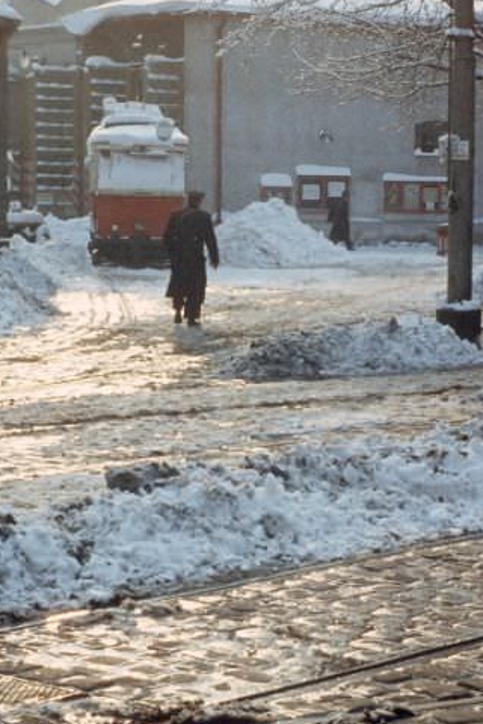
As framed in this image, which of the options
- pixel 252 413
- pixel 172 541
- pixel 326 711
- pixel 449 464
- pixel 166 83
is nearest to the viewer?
pixel 326 711

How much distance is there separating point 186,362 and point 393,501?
33.6 feet

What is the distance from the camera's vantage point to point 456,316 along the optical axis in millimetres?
21222

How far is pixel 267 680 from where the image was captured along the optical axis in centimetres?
713

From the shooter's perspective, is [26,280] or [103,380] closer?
[103,380]

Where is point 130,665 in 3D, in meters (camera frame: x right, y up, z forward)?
(-0.43, -1.19, 7.31)

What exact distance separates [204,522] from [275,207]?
38.5 meters

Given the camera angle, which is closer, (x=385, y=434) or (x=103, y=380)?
(x=385, y=434)

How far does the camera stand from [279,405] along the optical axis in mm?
16486

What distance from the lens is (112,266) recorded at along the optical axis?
39.9 meters

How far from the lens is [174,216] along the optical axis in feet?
80.4

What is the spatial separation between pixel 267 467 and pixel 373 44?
94.4 ft

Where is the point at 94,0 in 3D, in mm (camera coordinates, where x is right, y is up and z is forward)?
(-4710, 11518, 60600)

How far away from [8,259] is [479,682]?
25579 millimetres

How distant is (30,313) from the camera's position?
27131mm

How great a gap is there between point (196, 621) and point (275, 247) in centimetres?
3750

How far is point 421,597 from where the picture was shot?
858cm

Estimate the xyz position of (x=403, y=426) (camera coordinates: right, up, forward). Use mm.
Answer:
(1271, -510, 14789)

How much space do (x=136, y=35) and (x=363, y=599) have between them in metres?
46.0

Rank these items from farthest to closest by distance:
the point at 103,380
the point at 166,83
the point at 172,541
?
the point at 166,83 > the point at 103,380 > the point at 172,541

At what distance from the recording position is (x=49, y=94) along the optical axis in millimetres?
53895

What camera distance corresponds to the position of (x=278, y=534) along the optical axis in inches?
386

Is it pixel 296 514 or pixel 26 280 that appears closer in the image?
pixel 296 514
